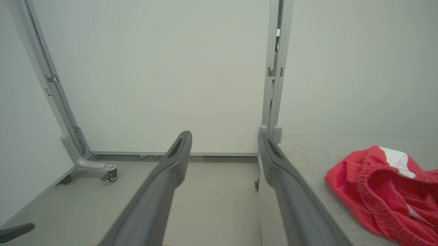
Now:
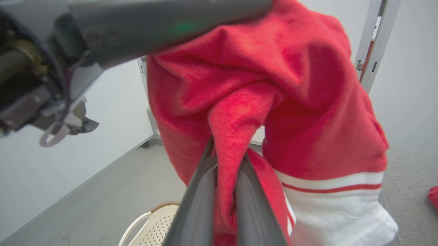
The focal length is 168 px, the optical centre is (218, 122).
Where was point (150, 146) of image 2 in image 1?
[73, 180]
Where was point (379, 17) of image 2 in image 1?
[278, 30]
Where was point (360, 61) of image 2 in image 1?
[269, 68]
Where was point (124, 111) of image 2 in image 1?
[29, 145]
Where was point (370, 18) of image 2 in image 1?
[271, 31]
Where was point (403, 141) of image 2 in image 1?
[314, 131]
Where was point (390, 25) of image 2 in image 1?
[288, 36]
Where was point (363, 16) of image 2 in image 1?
[266, 29]
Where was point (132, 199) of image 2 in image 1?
out of view
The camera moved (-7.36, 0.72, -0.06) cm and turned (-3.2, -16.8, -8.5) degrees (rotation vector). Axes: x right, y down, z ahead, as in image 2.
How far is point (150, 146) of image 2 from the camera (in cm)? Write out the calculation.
Match in image 1: (73, 180)
Lens distortion: too large to triangulate
Depth: about 103.0 cm
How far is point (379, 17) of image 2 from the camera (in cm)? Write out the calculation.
Match in image 1: (278, 30)
Lens distortion: too large to triangulate
Depth: about 51.3 cm
